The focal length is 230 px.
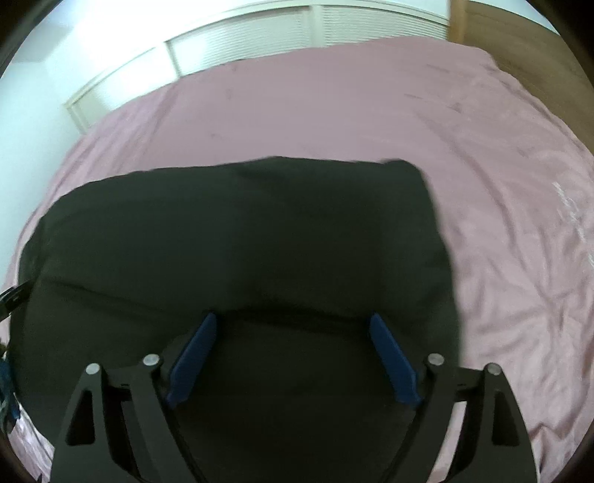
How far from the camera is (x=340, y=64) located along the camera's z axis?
453 millimetres

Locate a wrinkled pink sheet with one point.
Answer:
(483, 223)

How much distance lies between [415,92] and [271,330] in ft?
1.774

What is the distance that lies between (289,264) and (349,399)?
8.0 centimetres

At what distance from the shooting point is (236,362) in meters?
0.109

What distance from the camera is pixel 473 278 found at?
0.191 metres

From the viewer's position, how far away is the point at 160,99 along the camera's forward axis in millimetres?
552

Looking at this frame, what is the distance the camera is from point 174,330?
4.54 inches

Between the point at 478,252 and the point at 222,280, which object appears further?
the point at 478,252

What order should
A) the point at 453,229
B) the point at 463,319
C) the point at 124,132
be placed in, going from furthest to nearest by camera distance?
the point at 124,132
the point at 453,229
the point at 463,319

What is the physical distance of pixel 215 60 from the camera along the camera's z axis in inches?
29.59

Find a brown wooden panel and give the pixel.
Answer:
[519,33]

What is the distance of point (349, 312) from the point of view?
11.7cm

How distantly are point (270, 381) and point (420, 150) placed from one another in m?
0.347

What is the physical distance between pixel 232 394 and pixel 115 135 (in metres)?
0.811

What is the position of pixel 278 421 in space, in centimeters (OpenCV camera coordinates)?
(-0.8, 8.8, 9.3)

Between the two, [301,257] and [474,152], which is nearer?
[301,257]

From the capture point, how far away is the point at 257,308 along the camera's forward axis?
4.75 inches

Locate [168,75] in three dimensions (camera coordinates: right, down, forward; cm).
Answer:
(-63.6, -88.1, 76.7)
